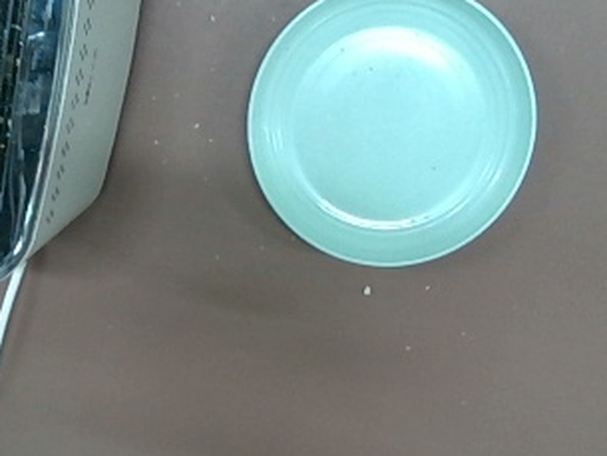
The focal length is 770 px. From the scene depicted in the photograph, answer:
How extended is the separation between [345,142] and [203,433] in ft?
0.86

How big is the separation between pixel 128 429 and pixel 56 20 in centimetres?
36.5

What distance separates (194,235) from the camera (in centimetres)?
57.9

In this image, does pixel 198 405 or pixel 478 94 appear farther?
pixel 198 405

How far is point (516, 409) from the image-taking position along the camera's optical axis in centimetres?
61.6

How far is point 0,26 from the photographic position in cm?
36.5

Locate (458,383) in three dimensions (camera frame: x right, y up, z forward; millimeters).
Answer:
(122, -123, 610)

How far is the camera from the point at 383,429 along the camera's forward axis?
62.0 cm

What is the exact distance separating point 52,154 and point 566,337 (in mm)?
411

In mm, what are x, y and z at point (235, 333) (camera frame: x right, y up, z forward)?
(-53, -83, 599)

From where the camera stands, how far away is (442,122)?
1.817ft

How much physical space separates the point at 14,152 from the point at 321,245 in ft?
0.80

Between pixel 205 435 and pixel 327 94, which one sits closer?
pixel 327 94

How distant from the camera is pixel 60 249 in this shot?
22.88 inches

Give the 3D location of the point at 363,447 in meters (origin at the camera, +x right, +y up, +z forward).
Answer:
(0.048, -0.179, 0.624)

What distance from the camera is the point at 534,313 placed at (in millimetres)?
596

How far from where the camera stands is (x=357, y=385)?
61.1 centimetres

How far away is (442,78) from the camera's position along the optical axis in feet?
1.79

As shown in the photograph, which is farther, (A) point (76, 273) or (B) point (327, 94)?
(A) point (76, 273)

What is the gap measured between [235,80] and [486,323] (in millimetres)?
264

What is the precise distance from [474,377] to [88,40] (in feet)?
1.27
